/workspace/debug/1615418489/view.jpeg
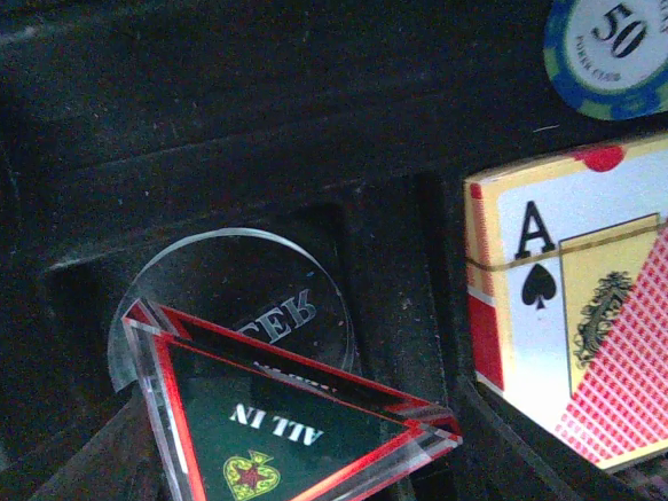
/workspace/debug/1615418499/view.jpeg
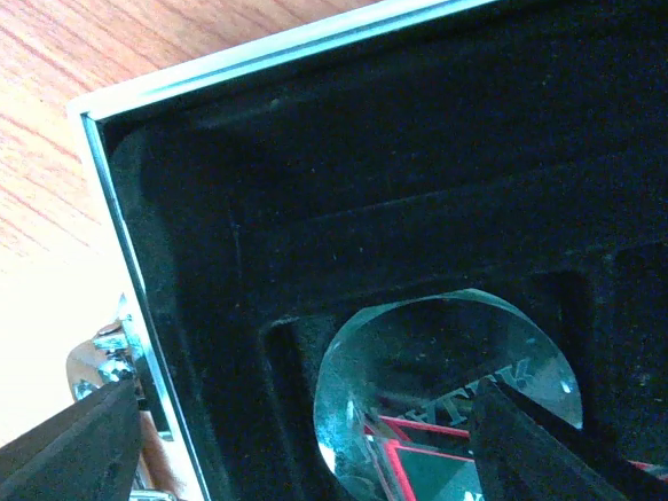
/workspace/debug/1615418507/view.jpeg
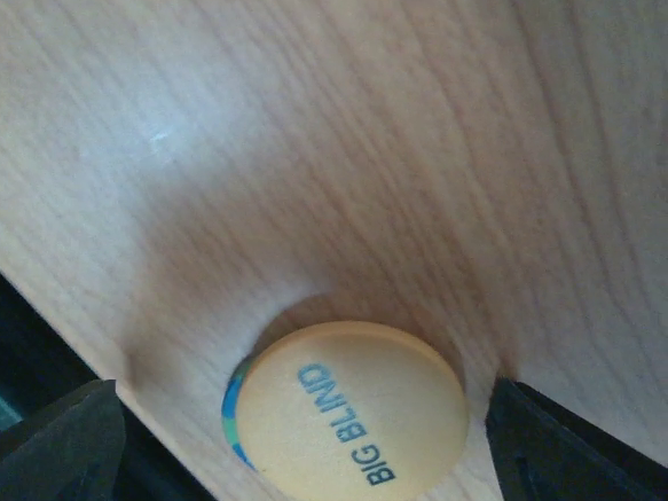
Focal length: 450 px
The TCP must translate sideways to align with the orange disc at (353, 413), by 0.4 inches right.
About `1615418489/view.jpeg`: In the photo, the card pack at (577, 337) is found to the right of the gripper.
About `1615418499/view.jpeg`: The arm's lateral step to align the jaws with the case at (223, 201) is 0.7 inches left.
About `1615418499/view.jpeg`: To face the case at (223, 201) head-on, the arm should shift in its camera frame up.
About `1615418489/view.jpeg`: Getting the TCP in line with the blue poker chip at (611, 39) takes 2.8 inches right and 2.8 inches up.
